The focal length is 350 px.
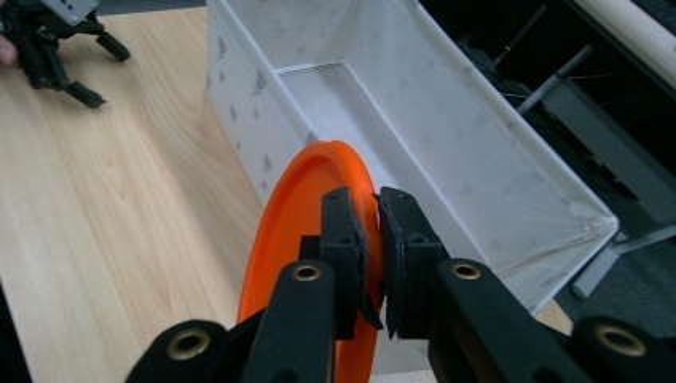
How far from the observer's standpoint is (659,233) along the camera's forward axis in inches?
56.89

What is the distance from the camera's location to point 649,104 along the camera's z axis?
1.426 m

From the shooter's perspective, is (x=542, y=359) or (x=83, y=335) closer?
(x=542, y=359)

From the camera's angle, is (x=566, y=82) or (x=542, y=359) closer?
(x=542, y=359)

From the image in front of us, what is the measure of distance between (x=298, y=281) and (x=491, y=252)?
52.4 centimetres

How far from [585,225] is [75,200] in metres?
0.590

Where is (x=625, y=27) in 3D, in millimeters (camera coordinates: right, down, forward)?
(811, -459, 970)

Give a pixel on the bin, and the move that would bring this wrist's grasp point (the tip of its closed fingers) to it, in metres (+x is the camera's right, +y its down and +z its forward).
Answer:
(415,120), offset (0.117, -0.121, 0.449)

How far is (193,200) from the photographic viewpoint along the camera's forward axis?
0.440m

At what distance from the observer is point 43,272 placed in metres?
0.356

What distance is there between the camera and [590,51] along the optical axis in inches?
59.00

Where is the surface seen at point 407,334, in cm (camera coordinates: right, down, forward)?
(1.7, 3.4, 8.2)

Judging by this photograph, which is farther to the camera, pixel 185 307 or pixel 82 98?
pixel 82 98

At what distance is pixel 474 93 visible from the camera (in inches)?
18.09

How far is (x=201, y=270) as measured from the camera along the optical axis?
0.403 meters

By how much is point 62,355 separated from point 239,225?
0.211 meters

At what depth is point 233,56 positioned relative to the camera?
37.1 centimetres

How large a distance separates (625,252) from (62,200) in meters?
2.188

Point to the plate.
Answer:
(298, 216)
